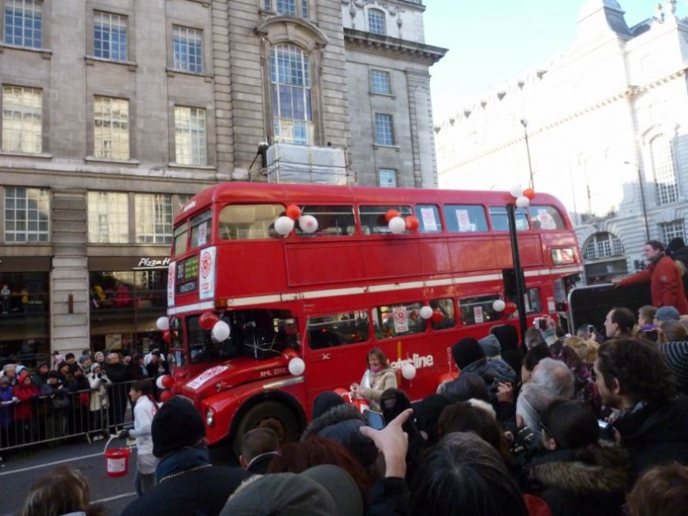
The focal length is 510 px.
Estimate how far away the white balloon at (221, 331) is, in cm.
827.3
